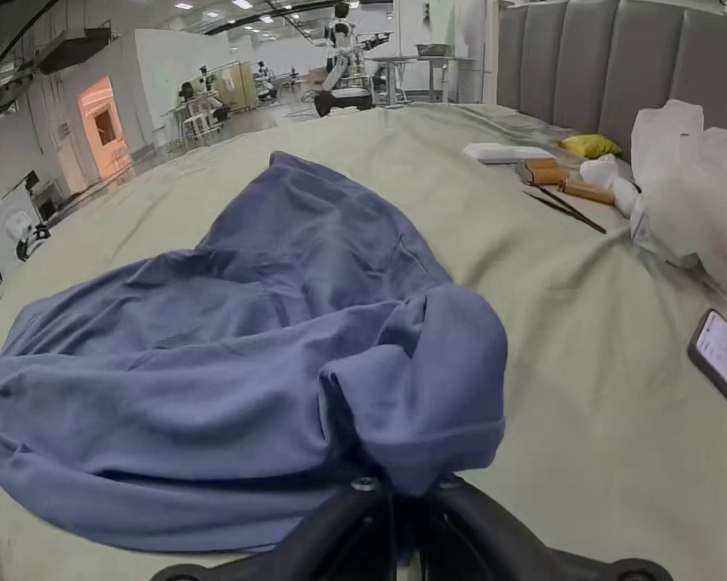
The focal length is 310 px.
Input: Can you see whether pixel (228, 306) or pixel (221, 427) is farther from the camera?
Output: Pixel (228, 306).
Input: Please verify whether the lens is less than 0.08 meters from pixel (648, 429).
Output: No.
Input: Could you estimate how far pixel (502, 478) is from the camera?
Output: 0.111 meters.
Input: what is distance of pixel (351, 131) to the camera
Output: 0.624 meters.
Input: Give the 3D distance separating pixel (351, 131) and pixel (273, 486).
Output: 0.668 meters.
